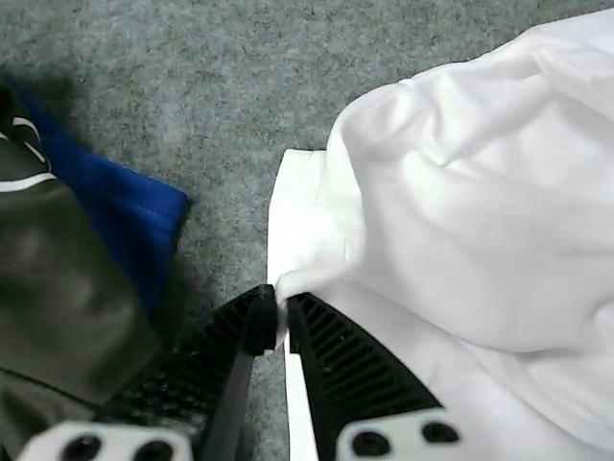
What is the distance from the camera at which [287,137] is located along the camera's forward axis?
0.718 feet

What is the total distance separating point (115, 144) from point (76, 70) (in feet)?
0.170

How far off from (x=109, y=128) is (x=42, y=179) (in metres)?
0.065

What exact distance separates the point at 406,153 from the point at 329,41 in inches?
3.15

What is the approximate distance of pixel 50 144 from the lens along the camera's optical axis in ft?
0.773

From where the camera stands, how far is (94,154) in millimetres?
236

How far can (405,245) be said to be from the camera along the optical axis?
0.168 meters

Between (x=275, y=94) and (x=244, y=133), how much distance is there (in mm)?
25

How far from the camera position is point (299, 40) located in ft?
0.729

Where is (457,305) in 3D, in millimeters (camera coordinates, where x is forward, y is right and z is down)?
(164, 61, 30)

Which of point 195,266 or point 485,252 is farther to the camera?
point 195,266

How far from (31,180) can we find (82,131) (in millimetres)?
70

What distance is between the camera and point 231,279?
216 millimetres

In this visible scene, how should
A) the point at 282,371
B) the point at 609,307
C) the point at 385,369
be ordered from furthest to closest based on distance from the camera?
the point at 282,371
the point at 609,307
the point at 385,369

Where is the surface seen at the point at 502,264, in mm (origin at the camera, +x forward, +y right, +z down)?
(166, 79, 15)

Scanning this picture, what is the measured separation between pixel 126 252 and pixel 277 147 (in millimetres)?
94

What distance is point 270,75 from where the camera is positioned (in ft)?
0.732

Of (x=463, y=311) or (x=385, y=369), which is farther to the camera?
(x=463, y=311)

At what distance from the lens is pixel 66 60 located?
9.73 inches

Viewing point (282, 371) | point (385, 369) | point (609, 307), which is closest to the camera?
point (385, 369)

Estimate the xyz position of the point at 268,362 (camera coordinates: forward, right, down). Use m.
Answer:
(0.211, -0.013, 0.066)

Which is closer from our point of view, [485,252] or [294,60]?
[485,252]

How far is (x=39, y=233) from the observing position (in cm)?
17.0
